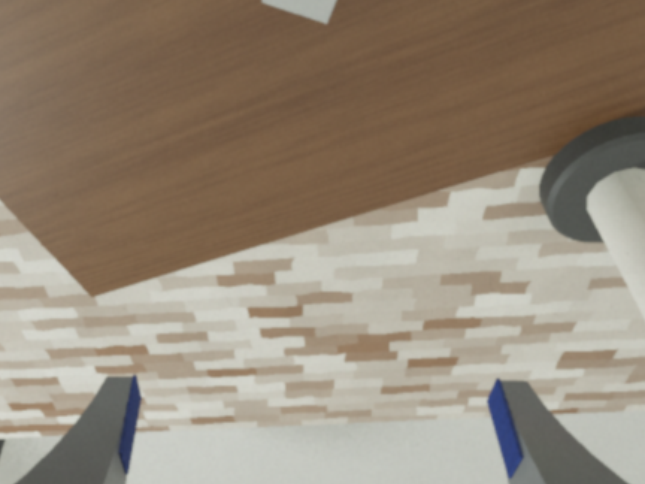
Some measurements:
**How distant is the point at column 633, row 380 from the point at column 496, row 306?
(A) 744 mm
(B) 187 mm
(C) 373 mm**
(B)

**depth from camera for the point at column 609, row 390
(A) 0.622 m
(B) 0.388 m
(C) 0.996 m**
(A)

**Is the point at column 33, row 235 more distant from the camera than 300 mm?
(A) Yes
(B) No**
(A)

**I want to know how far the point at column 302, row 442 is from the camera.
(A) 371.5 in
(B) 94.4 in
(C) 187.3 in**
(B)

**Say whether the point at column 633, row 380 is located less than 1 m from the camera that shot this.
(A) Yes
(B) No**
(A)

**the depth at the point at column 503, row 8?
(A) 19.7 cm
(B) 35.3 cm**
(B)

